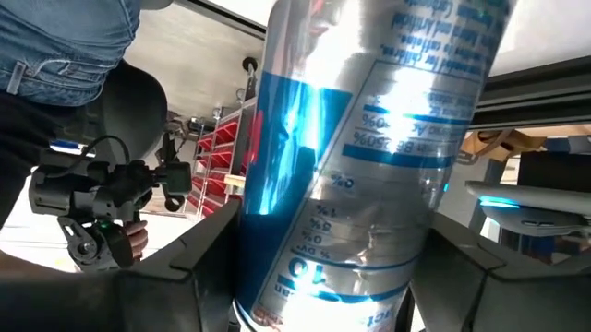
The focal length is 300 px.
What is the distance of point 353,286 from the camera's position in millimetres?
76

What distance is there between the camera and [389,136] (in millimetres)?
67

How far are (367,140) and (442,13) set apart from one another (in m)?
0.03

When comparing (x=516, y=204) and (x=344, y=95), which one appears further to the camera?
(x=516, y=204)

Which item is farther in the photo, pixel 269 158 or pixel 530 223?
pixel 530 223

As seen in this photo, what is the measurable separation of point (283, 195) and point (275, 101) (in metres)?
0.02

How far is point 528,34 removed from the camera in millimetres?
154

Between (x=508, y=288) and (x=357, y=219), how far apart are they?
34 mm

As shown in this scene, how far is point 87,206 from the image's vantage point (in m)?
0.41

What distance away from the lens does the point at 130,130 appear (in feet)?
1.79

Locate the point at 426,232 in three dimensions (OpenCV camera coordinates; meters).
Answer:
(0.036, 0.018, 0.081)

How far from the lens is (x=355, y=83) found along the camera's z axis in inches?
2.55

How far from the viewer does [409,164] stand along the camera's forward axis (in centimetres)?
7.0

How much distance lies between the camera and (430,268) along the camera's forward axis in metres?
0.09

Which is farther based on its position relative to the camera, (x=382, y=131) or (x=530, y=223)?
(x=530, y=223)

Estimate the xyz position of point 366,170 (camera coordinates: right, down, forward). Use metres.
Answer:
(0.017, 0.001, 0.069)

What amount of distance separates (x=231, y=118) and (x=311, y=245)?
3.27 m
